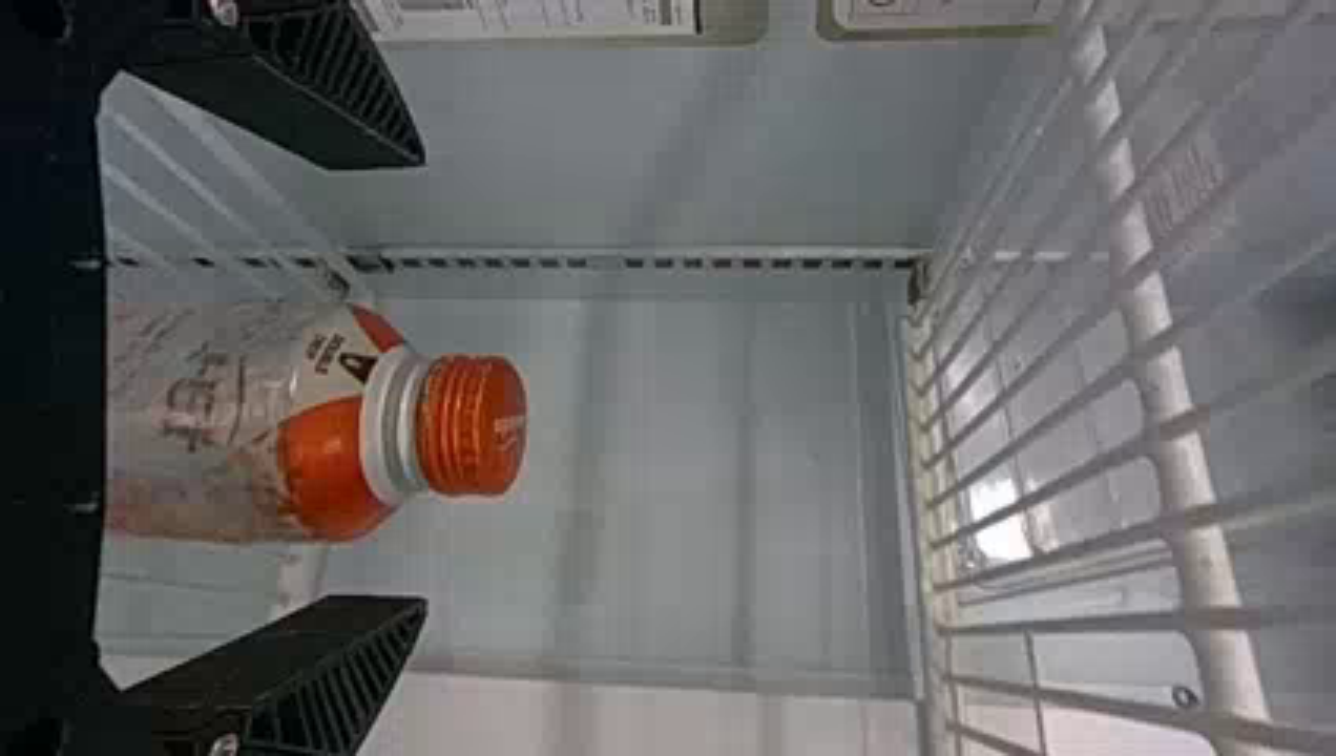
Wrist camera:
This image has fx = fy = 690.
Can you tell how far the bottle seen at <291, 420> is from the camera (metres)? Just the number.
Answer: 0.160
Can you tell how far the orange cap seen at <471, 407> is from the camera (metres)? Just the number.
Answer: 0.170
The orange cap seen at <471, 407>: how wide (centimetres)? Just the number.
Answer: 2.8
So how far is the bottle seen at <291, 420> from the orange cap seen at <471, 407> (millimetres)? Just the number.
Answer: 41
